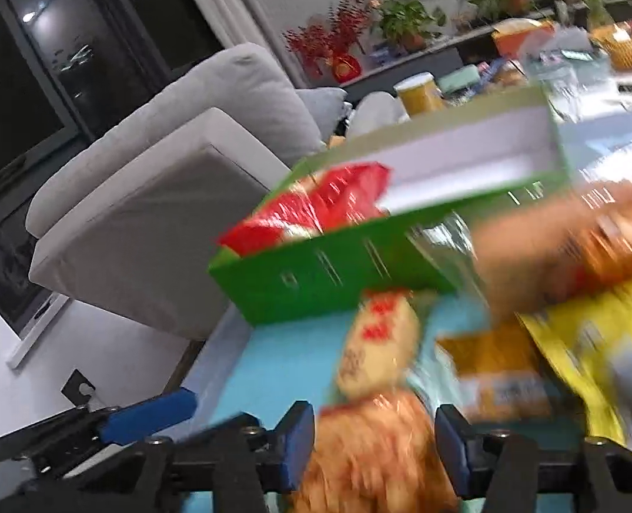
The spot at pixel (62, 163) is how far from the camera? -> Approximately 1262 mm
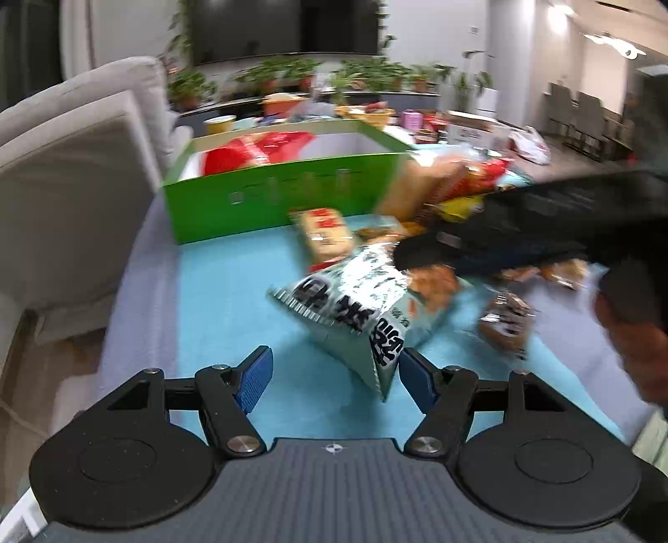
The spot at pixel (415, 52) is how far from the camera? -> Approximately 2308 mm
